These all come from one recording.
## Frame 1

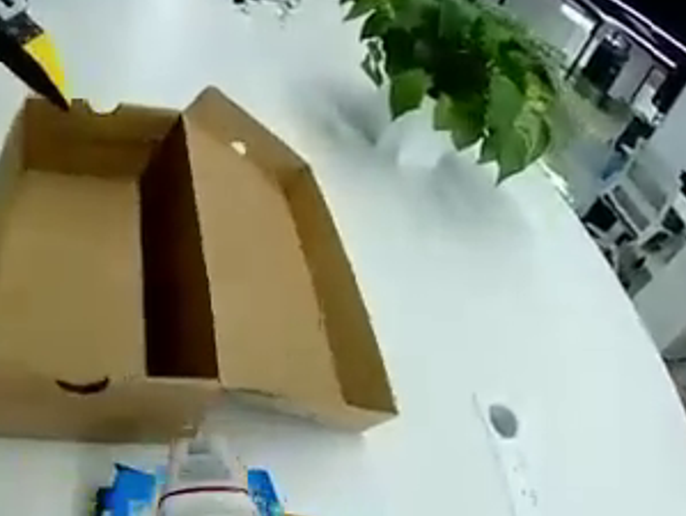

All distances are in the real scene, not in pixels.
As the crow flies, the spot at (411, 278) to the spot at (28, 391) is 0.430 metres.
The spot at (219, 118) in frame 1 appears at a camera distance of 0.455 metres.
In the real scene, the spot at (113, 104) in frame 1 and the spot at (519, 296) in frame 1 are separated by 0.603 metres, point to point.
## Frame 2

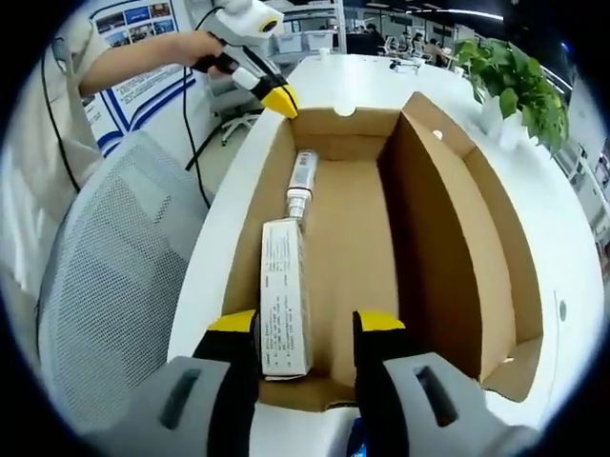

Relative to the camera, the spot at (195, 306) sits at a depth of 0.189 metres.
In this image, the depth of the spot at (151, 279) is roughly 0.197 metres.
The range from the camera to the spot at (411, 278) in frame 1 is 0.558 metres.
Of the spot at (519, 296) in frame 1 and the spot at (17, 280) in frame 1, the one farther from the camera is the spot at (519, 296) in frame 1.
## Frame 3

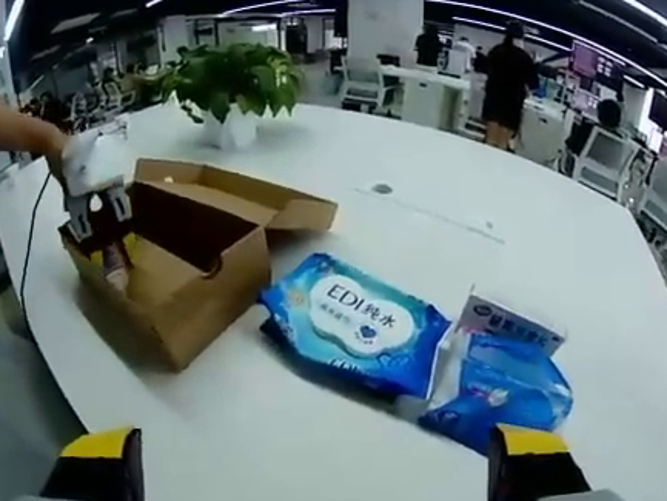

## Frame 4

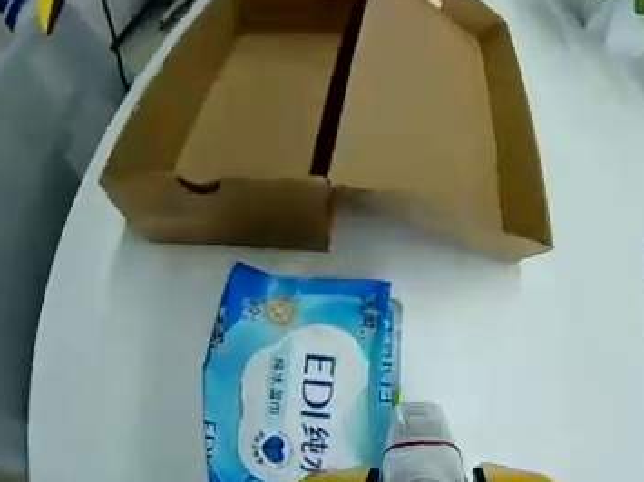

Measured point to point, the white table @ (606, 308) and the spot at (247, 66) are 0.428 metres apart.
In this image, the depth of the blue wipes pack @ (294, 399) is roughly 0.205 metres.
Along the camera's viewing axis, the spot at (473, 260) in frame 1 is 0.658 metres out.
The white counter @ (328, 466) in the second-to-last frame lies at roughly 0.221 metres from the camera.
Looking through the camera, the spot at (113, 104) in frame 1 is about 0.554 metres away.
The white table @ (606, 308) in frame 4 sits 0.247 metres from the camera.
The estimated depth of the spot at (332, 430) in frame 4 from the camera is 0.195 metres.
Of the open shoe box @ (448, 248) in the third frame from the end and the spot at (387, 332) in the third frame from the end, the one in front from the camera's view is the spot at (387, 332) in the third frame from the end.
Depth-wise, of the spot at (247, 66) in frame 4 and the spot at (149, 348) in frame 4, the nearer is the spot at (149, 348) in frame 4.
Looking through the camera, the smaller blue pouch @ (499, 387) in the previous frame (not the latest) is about 0.225 metres away.
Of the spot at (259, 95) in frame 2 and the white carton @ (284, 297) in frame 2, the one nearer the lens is the white carton @ (284, 297) in frame 2.
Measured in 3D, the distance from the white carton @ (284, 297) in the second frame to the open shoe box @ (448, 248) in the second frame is 0.126 metres.
